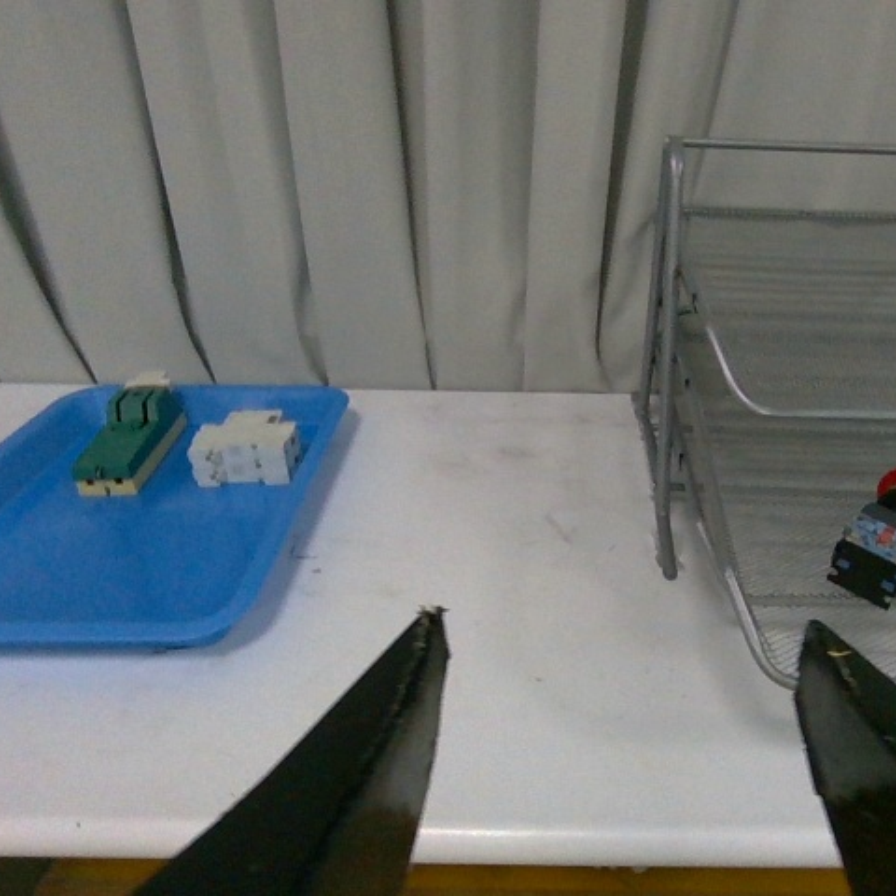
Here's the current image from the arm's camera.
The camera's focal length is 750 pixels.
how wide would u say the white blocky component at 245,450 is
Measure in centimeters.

~8.4cm

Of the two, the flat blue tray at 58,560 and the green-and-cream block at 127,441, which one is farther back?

the green-and-cream block

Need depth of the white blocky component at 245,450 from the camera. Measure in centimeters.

~59.3cm

